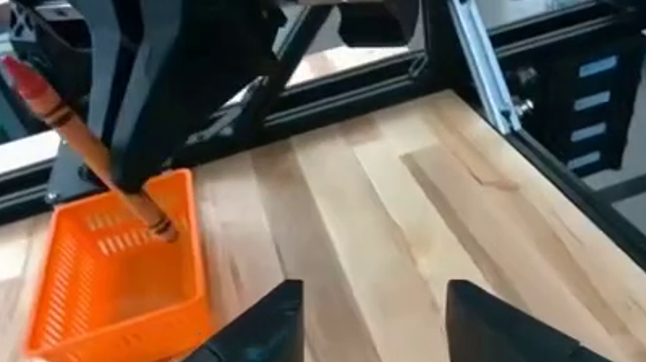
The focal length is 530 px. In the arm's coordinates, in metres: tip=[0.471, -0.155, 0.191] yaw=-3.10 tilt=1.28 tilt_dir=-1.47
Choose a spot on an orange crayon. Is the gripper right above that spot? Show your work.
Orange crayon: pixel (51, 109)
Spot straight below the gripper: below the picture
Error right in the picture: about -0.092 m
Error up in the picture: about 0.070 m
Picture right, in the arm's axes = (cos(yaw), sin(yaw)) = (cos(-3.10), sin(-3.10)) = (-0.999, -0.042)
Picture up, in the arm's axes = (-sin(yaw), cos(yaw)) = (0.042, -0.999)
Move = error right * picture right + error up * picture up = -0.092 * (-0.999, -0.042) + 0.070 * (0.042, -0.999) = (0.095, -0.066) m
New position = tip + move = (0.471, -0.155) + (0.095, -0.066) = (0.566, -0.221) m
Length of the move = sqrt(0.095^2 + (-0.066)^2) = 0.116 m
Lined up (within 0.02 m)? 0.116 >= 0.02, so no
